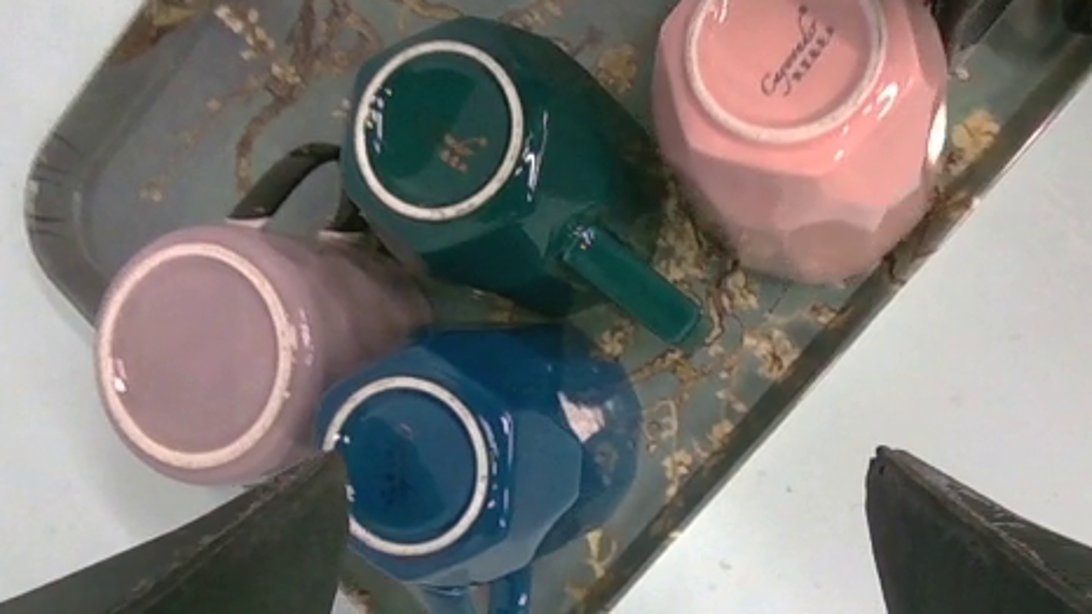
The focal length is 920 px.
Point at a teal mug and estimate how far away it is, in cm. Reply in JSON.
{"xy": [493, 160], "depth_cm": 23.5}
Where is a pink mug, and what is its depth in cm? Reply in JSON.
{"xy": [800, 106], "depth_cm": 22.0}
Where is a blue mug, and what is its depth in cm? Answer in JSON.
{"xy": [486, 446], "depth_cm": 23.4}
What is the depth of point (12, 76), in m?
0.414
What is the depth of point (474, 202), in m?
0.235
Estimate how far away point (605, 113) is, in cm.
26.8
